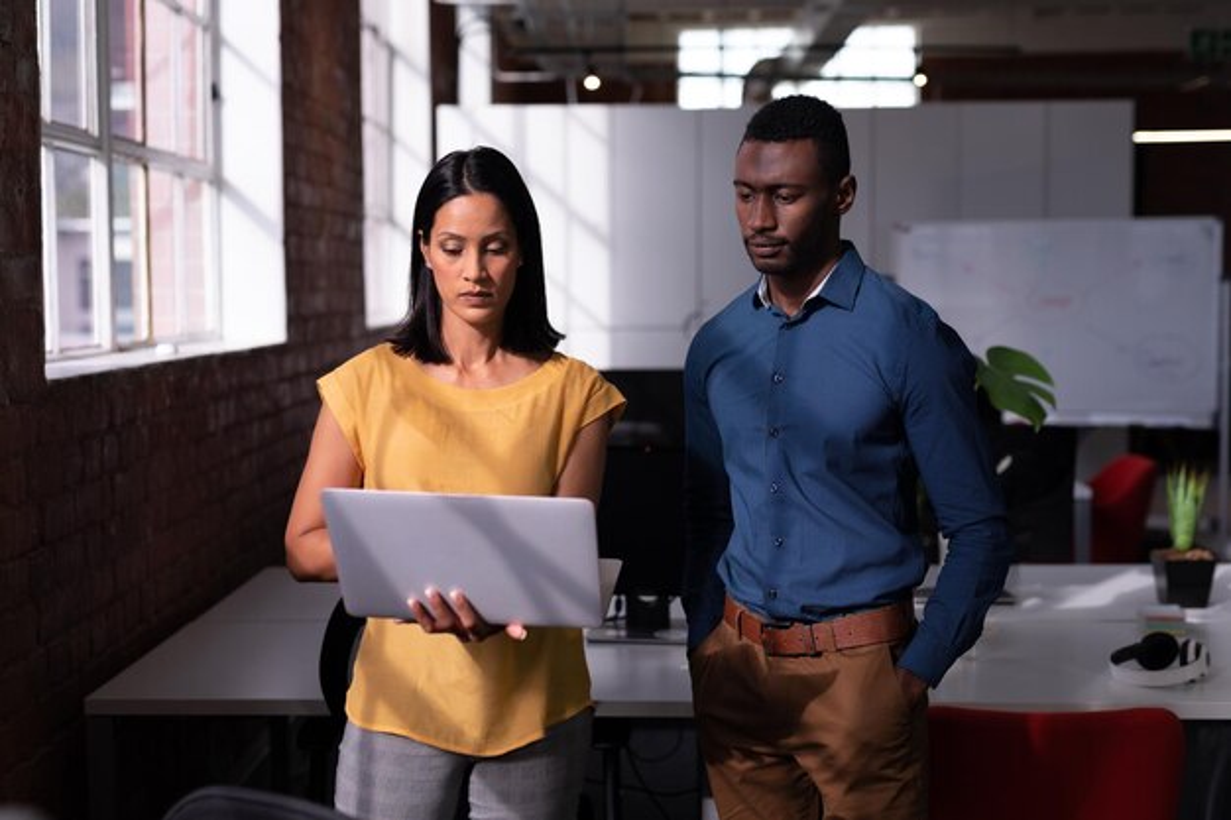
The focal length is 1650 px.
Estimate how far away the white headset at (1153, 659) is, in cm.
298.6
